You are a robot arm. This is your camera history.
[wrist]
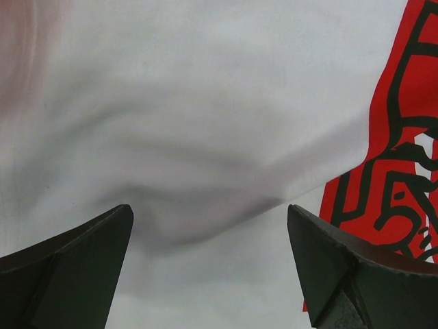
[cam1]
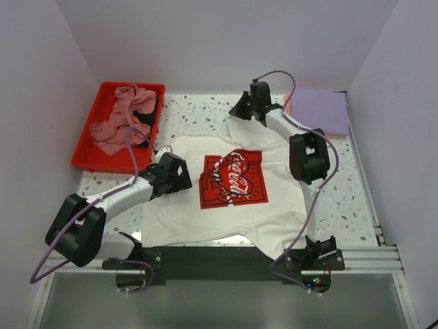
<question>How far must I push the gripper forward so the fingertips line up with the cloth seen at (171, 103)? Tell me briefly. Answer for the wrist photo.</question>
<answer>4.6 cm.</answer>
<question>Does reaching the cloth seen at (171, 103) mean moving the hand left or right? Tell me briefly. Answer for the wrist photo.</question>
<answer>Left, judging by the image.</answer>
